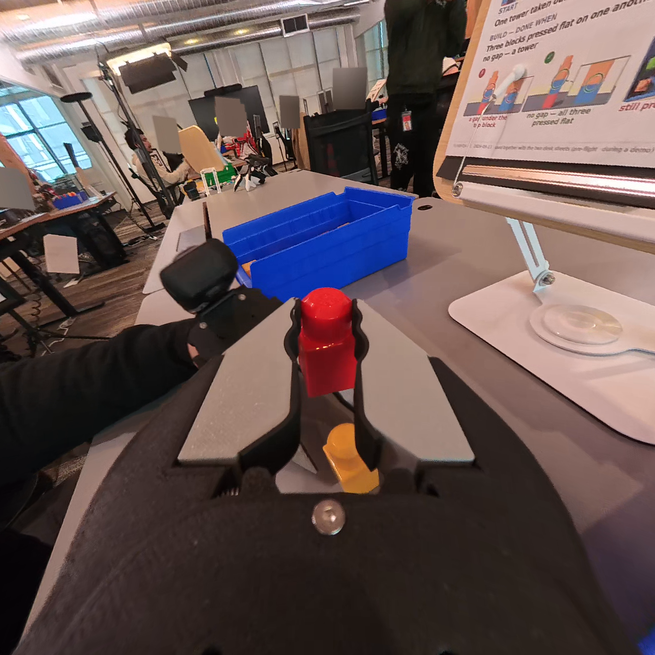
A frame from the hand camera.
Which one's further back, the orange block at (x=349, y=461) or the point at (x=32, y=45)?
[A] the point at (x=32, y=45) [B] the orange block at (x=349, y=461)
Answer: A
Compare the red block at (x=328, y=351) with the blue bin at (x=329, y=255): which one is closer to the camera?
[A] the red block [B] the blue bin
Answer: A
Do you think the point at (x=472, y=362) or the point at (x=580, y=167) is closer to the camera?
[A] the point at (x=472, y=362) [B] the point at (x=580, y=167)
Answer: B
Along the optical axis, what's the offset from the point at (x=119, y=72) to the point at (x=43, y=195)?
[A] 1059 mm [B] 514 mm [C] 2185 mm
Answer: C
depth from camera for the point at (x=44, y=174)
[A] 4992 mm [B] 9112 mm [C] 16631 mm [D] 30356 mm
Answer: A
